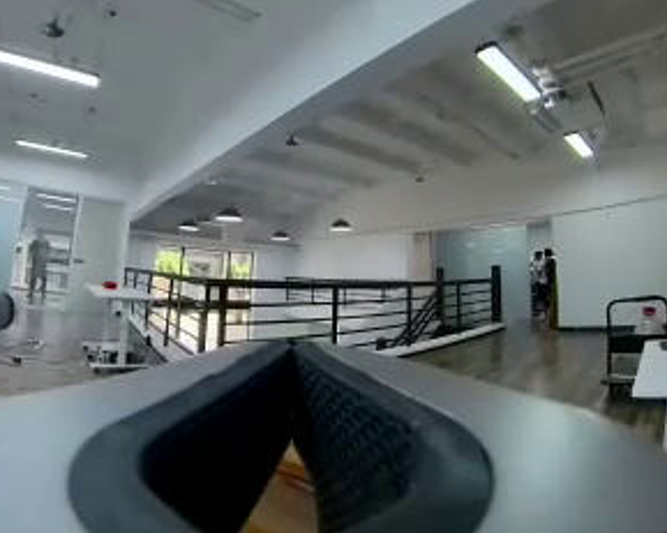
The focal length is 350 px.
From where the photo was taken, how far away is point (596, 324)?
522.4 centimetres

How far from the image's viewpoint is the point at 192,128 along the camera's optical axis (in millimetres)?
3692

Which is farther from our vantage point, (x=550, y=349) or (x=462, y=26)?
(x=550, y=349)

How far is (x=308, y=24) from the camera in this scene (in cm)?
194.1

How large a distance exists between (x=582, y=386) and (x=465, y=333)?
2.963 m

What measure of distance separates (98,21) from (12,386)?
360.9 cm

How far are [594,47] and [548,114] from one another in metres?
0.893

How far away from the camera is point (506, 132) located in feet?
17.587

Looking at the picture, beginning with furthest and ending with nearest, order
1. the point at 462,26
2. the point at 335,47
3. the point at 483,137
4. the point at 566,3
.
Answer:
the point at 483,137, the point at 566,3, the point at 335,47, the point at 462,26

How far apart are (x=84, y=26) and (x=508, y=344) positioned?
7.092 m

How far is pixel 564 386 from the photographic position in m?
3.064

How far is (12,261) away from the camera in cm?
478.3

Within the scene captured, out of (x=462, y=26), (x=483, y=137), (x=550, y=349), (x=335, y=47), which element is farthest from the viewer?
(x=483, y=137)

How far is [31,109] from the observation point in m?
4.358

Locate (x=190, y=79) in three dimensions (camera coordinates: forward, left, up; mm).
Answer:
(3808, 1866, 2368)

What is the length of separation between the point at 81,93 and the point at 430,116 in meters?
5.602

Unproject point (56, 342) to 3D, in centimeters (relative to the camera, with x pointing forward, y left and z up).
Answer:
(361.1, 331.4, -112.3)

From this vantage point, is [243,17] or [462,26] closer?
[462,26]

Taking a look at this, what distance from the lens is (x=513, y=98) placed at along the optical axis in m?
4.229

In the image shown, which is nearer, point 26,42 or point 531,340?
point 26,42

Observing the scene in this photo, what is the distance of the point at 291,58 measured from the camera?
2.078 meters

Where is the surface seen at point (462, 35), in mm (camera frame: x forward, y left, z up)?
(1299, -617, 1001)

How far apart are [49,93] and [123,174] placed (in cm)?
200.9
